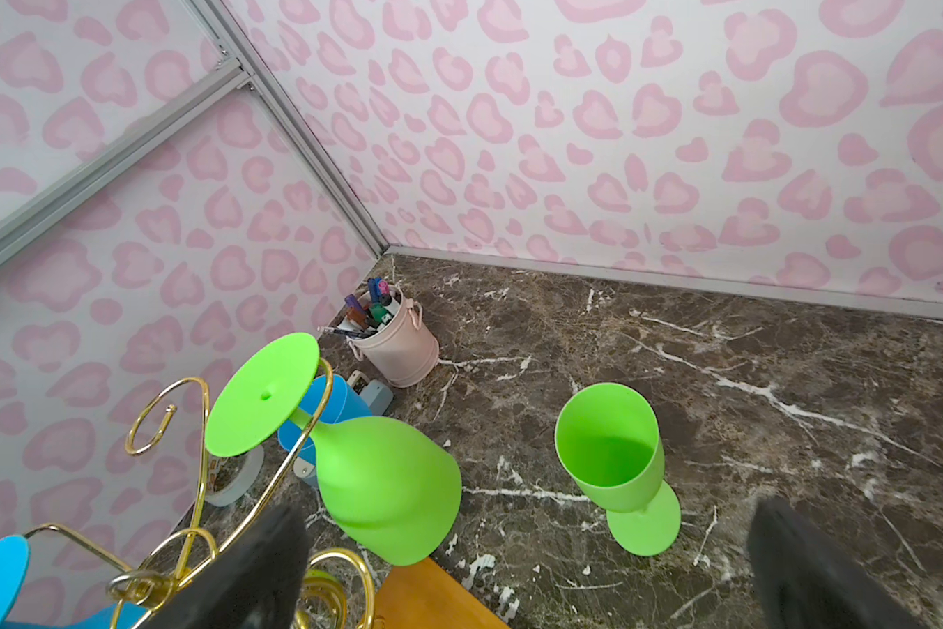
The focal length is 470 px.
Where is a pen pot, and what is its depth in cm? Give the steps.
Pixel: (400, 348)
Endpoints: (376, 368), (422, 318)
Size in pixels = sqrt((422 - 376)**2 + (368 - 318)**2) = 68 px
Real size ~ 9.2 cm
Depth = focal length * real size / size in pixels = 470 * 9.2 / 68 = 63.6 cm
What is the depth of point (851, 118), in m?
0.443
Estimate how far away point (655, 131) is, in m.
0.545
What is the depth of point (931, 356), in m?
0.481
